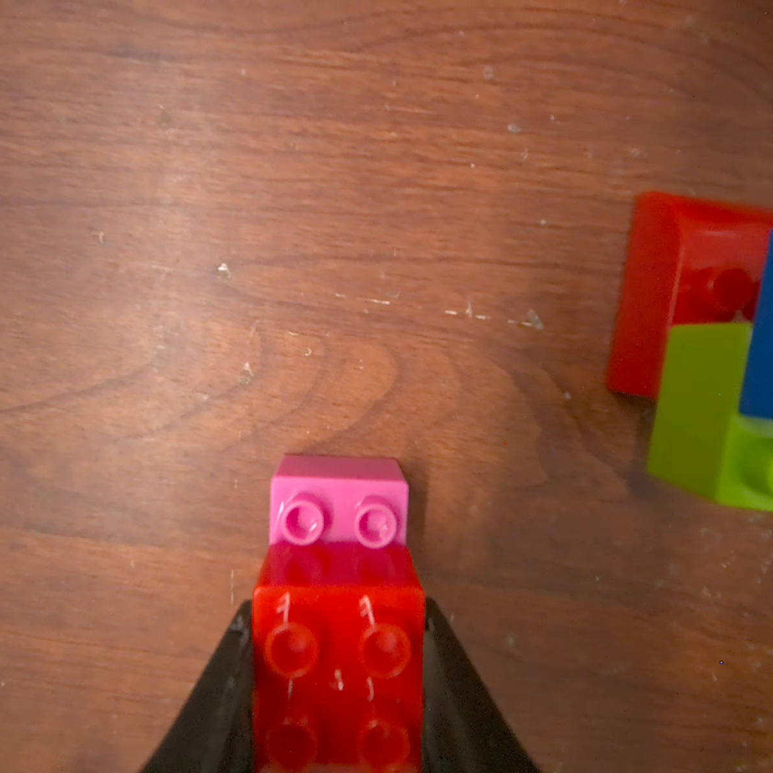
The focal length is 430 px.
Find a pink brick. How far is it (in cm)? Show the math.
Position in the image: (339, 497)
Endpoints: (271, 498), (408, 504)
Size in the image = √((408 − 271)² + (504 − 498)²) = 137 px
True size ≈ 3.0 cm
Distance from the camera = focal length × true size / size in the image = 430 × 3.0 / 137 = 9.4 cm
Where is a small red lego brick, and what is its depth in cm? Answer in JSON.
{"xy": [699, 243], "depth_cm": 8.9}
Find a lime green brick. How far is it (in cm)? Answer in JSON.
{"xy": [751, 462], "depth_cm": 7.6}
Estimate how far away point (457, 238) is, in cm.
11.1
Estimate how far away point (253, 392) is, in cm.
11.6
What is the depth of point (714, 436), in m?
0.080
